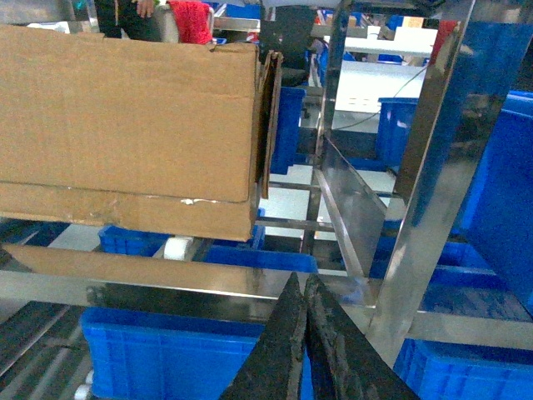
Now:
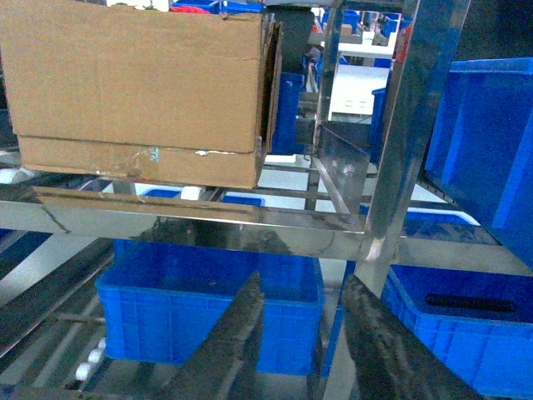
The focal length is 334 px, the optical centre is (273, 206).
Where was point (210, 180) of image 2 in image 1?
[198, 231]
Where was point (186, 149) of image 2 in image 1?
[170, 197]
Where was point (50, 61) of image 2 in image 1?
[8, 97]
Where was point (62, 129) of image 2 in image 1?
[26, 173]
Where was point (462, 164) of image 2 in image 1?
[487, 211]
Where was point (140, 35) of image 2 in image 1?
[112, 68]
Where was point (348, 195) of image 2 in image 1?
[355, 235]
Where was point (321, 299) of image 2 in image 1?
hidden
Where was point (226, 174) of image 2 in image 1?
[217, 224]
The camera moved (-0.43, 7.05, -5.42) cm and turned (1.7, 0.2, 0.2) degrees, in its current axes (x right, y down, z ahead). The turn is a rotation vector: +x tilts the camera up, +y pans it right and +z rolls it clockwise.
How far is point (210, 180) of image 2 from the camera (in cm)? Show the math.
Match in image 1: (198, 231)
Lens distortion: small
Without the rotation = (198, 231) rotated by (-1.7, -0.2, -0.2) degrees = (197, 241)
Parallax in y = 241 - 180 = 61 px
Pixels from centre = 241 - 206 = 35 px
Depth = (focal length * move down - pixels from centre * move ahead) / parallax = (334 * 7.05 - 35 * (-5.42)) / 61 = (2354.7 - (-189.7)) / 61 = 2544.4 / 61 = 41.7 cm
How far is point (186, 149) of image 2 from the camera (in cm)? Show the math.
Match in image 1: (170, 197)
Lens distortion: small
Without the rotation = (170, 197) rotated by (-1.7, -0.2, -0.2) degrees = (169, 207)
Parallax in y = 207 - 149 = 58 px
Pixels from centre = 207 - 206 = 1 px
Depth = (focal length * move down - pixels from centre * move ahead) / parallax = (334 * 7.05 - 1 * (-5.42)) / 58 = (2354.7 - (-5.42)) / 58 = 2360.12 / 58 = 40.7 cm
